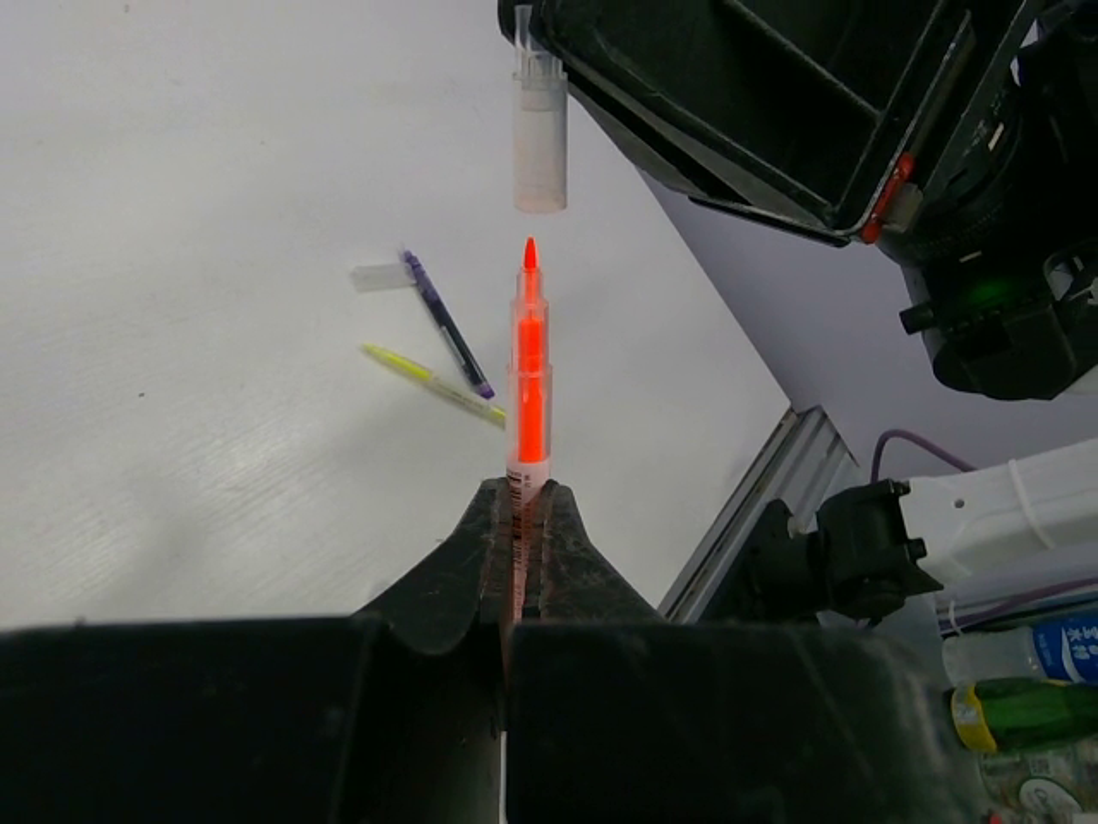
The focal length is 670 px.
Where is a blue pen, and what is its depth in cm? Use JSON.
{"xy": [424, 287], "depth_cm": 45.5}
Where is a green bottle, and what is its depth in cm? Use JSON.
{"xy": [1013, 713], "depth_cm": 64.7}
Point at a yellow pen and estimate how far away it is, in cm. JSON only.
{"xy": [417, 373], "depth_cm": 42.3}
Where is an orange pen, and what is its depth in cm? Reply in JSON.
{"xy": [532, 373], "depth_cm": 14.5}
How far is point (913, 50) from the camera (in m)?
0.143
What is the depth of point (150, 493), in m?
0.301
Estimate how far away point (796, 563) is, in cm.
53.4
